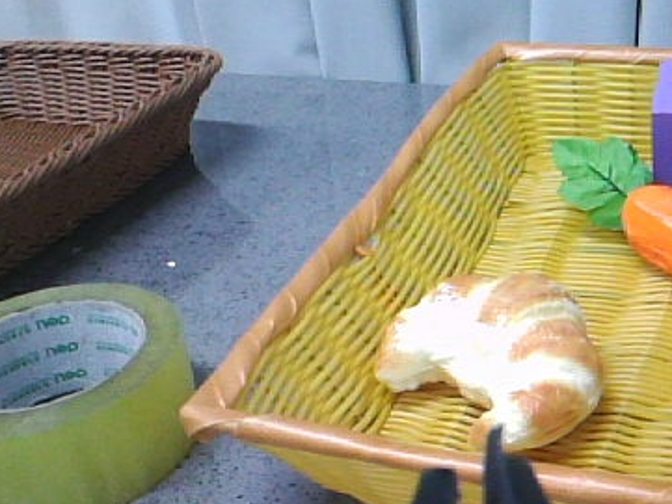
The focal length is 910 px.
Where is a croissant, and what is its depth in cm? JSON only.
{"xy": [507, 337], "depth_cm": 37.0}
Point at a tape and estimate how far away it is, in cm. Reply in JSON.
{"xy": [71, 415], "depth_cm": 34.5}
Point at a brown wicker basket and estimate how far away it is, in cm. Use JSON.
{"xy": [6, 142], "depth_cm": 69.3}
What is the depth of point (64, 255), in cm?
55.3
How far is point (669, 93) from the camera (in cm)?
52.0
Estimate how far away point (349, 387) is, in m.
0.38
